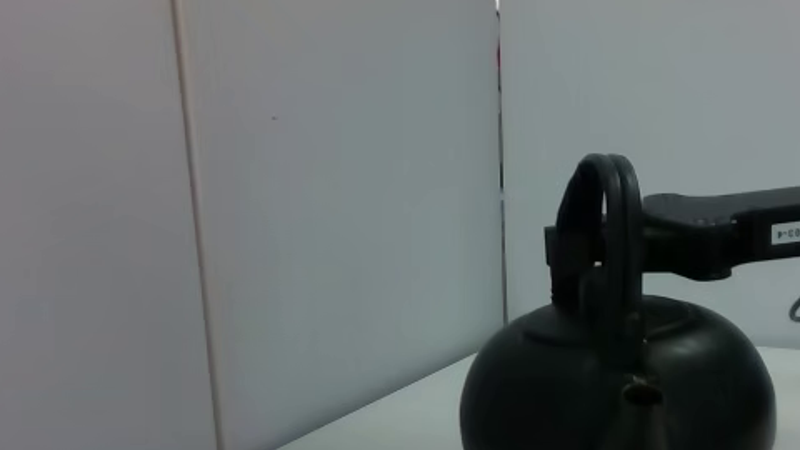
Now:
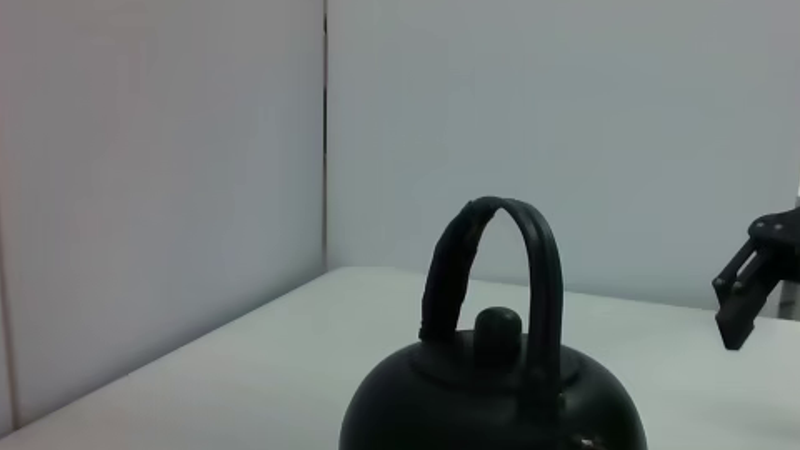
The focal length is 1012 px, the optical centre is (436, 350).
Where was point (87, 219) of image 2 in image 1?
[282, 285]
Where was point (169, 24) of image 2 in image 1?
[353, 109]
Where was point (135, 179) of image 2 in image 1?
[324, 249]
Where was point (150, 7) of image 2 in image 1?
[336, 95]
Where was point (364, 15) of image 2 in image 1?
[536, 91]
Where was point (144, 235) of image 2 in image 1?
[333, 300]
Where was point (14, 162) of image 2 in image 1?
[218, 236]
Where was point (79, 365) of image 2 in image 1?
[276, 419]
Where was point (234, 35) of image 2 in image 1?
[412, 117]
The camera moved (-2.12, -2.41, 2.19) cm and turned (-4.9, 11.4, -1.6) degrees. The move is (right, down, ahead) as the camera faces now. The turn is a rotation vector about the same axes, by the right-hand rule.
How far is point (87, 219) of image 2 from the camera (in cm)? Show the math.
Same point in image 1: (282, 285)
Lens distortion: small
With the camera's turn undone = (282, 285) rotated by (4.9, -11.4, 1.6) degrees = (67, 184)
Disparity in y = 184 − 219 = -35 px
Pixels from centre = 184 − 350 = -166 px
Depth = (focal length × move down − pixels from centre × move ahead) ÷ disparity = (1012 × (-2.41) − (-166) × 2.19) ÷ (-35) = (-2438.92 − (-363.54)) ÷ (-35) = -2075.38 ÷ (-35) = 59.3 cm
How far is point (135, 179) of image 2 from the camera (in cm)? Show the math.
Same point in image 1: (324, 249)
Lens distortion: small
With the camera's turn undone = (324, 249) rotated by (4.9, -11.4, 1.6) degrees = (114, 148)
Disparity in y = 148 − 179 = -31 px
Pixels from centre = 148 − 350 = -202 px
Depth = (focal length × move down − pixels from centre × move ahead) ÷ disparity = (1012 × (-2.41) − (-202) × 2.19) ÷ (-31) = (-2438.92 − (-442.38)) ÷ (-31) = -1996.54 ÷ (-31) = 64.4 cm
